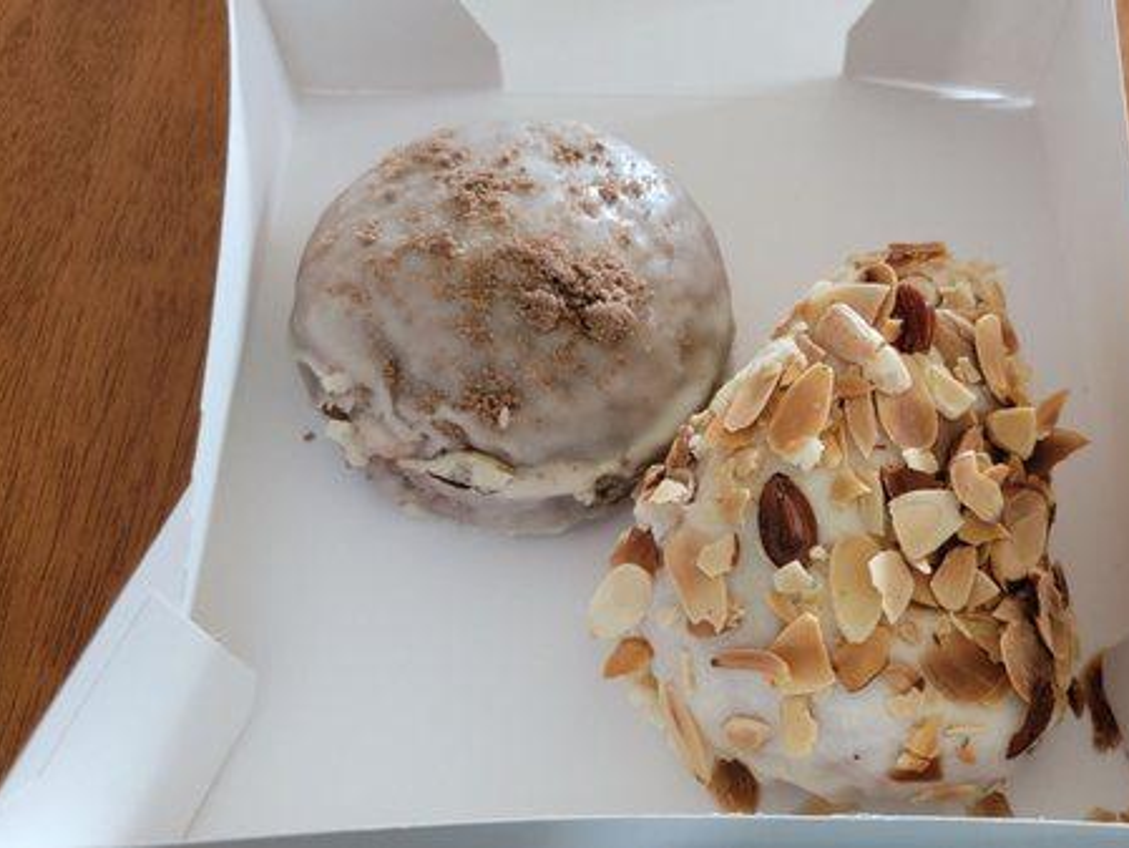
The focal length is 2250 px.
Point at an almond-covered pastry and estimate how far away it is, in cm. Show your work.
Position in the image: (858, 552)
Opposite edges: (803, 788), (934, 245)
Apparent size = √((934 − 803)² + (788 − 245)²) = 559 px
True size ≈ 11.2 cm
Depth = focal length × true size ÷ apparent size = 2250 × 11.2 ÷ 559 = 45.1 cm
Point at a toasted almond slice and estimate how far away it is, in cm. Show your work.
Position in the image: (853, 587)
Opposite edges: (851, 537), (856, 642)
Apparent size = √((856 − 851)² + (642 − 537)²) = 105 px
True size ≈ 2.1 cm
Depth = focal length × true size ÷ apparent size = 2250 × 2.1 ÷ 105 = 45.0 cm
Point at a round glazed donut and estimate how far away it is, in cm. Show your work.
Position in the image: (509, 320)
Opposite edges: (302, 361), (725, 280)
Apparent size = √((725 − 302)² + (361 − 280)²) = 431 px
True size ≈ 9.5 cm
Depth = focal length × true size ÷ apparent size = 2250 × 9.5 ÷ 431 = 49.6 cm
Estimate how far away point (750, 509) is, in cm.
44.4
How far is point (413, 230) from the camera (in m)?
0.50
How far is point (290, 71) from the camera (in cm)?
56.6
